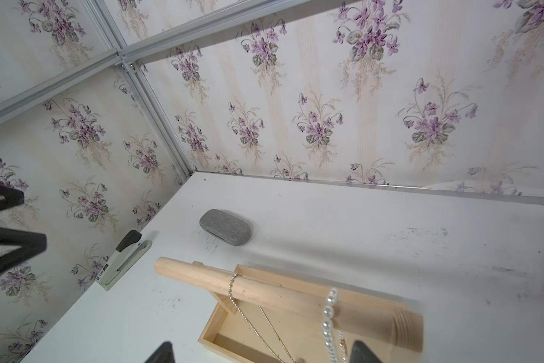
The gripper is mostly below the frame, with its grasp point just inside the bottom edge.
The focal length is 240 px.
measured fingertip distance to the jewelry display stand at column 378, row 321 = 9.7 centimeters.
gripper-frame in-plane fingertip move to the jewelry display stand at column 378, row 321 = Right: 7.6 centimeters, down: 3.7 centimeters.
